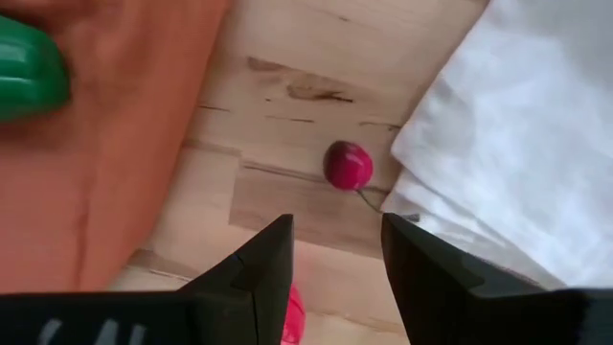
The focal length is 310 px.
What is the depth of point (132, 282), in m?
0.190
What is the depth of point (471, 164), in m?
0.136
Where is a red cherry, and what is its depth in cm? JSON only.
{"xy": [348, 162], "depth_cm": 13.6}
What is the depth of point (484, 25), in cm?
12.1
